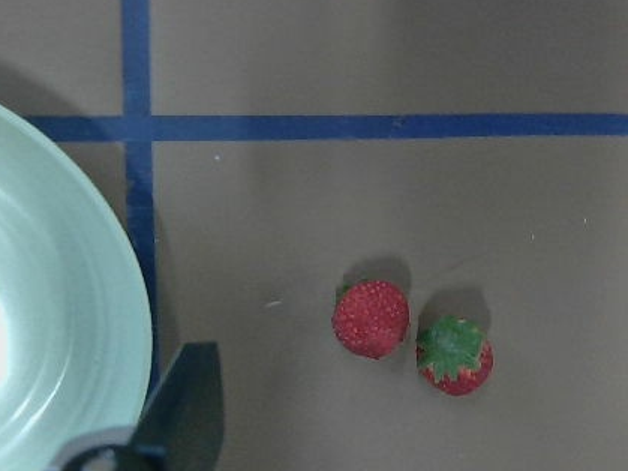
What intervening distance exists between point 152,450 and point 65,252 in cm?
16.8

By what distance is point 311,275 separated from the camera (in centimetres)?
29.4

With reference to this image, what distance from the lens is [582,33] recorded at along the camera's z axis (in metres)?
0.281

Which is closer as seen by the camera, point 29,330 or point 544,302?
point 29,330

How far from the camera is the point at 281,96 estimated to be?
0.891 ft

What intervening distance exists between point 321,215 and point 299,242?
0.047 ft

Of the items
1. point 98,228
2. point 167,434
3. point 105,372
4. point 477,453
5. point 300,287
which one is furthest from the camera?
point 477,453

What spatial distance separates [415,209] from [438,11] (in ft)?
0.266

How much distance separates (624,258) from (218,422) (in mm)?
234

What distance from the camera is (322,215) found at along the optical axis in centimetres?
28.7

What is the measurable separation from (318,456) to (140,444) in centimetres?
21.7

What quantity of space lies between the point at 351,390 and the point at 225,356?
58mm

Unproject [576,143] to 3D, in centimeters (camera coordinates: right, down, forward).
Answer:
(11.4, -4.0, 29.4)

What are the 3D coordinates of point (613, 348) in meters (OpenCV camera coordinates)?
(0.143, 0.054, 0.327)

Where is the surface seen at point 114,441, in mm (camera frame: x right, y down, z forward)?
(-32, 33, 119)

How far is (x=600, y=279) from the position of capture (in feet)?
1.034

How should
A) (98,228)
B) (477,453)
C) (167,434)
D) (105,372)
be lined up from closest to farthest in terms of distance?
(167,434) < (98,228) < (105,372) < (477,453)

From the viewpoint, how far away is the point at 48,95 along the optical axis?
0.260m

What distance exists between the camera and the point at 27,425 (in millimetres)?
285

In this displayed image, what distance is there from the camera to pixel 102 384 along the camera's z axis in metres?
0.276

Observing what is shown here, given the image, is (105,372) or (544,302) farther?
(544,302)

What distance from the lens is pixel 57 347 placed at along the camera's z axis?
0.279m

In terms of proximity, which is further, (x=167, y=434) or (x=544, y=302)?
(x=544, y=302)
